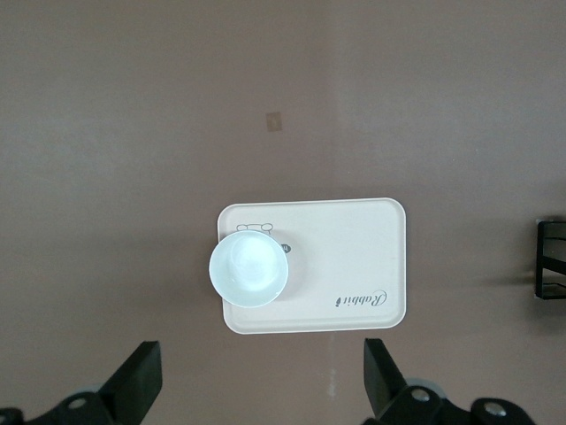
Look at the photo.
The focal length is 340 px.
Input: From this view, does the white bowl at (248, 267) appear narrower than 2 inches? Return JSON.
Output: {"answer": false}
Input: If the white bowl at (248, 267) were picked up and set down at the tray at (342, 245), which way would it have moved across the image: left or right? Return JSON.
Output: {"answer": "right"}
